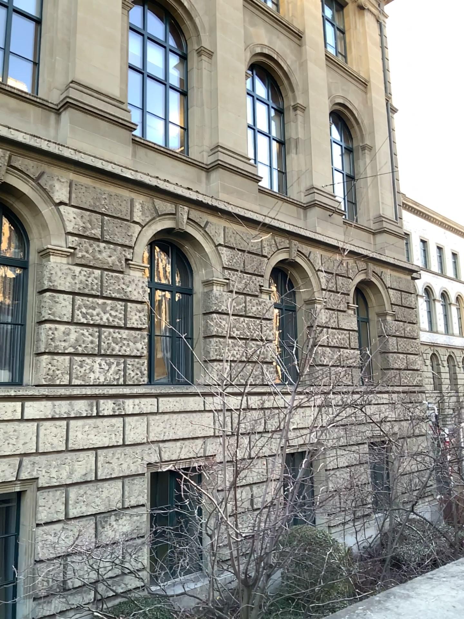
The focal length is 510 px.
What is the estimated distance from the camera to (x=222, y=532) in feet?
6.70

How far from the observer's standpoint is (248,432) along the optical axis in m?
2.06

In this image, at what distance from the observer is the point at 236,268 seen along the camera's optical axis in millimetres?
2168

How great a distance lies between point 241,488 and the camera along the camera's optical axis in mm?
2004

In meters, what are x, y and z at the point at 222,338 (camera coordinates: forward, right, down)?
(2.15, -0.04, 0.15)

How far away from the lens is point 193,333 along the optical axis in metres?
2.15

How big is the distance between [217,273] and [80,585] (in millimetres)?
1524

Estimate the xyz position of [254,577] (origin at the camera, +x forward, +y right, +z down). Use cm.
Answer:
(198, 9, 106)

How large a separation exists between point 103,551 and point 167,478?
0.42 metres

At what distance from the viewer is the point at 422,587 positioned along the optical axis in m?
1.99

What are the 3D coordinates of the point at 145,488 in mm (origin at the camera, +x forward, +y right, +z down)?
(2512, -421, 908)

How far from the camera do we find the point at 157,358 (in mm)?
2518

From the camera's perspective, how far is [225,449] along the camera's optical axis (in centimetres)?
233

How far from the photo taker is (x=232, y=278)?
85.0 inches
